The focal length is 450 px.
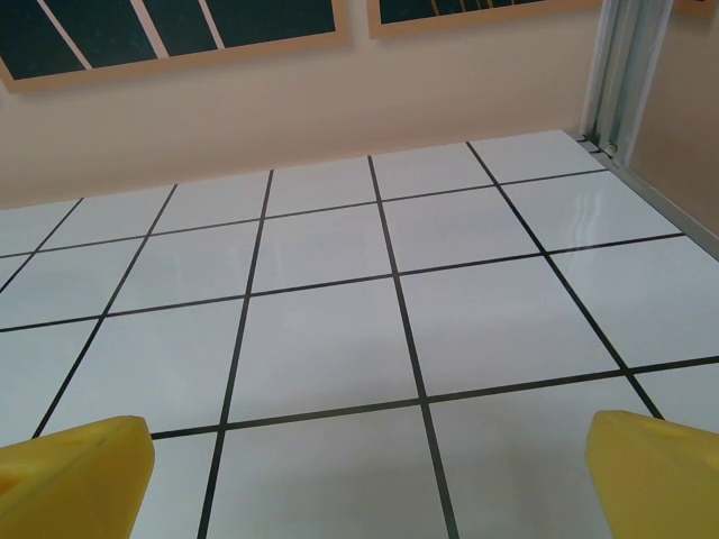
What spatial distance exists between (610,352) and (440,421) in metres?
0.10

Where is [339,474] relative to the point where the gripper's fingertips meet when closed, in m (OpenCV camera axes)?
(-0.010, 0.052, 0.098)

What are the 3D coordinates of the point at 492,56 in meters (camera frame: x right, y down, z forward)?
(0.131, -0.214, 0.433)

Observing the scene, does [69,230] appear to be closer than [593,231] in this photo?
No

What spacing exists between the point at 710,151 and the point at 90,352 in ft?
1.57

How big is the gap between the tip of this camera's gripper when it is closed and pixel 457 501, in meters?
0.11

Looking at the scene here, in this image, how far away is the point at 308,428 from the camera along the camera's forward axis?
211 millimetres

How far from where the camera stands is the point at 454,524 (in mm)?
170

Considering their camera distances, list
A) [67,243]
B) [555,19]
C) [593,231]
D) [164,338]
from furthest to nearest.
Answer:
1. [555,19]
2. [67,243]
3. [593,231]
4. [164,338]

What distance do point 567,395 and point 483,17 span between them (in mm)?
362

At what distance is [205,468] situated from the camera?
7.90 inches

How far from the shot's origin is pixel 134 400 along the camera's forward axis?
237 millimetres

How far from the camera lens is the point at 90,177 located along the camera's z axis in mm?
476

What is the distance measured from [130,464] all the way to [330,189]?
337 mm

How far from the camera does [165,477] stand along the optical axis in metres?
0.20

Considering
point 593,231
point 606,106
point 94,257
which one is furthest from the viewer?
point 606,106

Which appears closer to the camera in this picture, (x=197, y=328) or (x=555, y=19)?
(x=197, y=328)

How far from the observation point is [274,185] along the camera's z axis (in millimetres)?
424

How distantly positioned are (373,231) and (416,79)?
19.6 centimetres

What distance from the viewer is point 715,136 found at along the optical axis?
347 millimetres

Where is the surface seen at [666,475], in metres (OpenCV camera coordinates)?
(0.049, 0.032, 0.070)

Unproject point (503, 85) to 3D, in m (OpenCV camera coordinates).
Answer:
(0.147, -0.192, 0.449)

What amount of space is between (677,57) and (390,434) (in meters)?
0.41

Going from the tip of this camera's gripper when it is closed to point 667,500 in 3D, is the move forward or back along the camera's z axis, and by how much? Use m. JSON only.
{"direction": "back", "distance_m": 0.023}

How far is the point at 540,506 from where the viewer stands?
0.560 feet

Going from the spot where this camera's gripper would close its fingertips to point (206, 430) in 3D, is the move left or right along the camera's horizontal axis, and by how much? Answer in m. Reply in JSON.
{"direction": "left", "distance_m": 0.077}

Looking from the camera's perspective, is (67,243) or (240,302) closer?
(240,302)
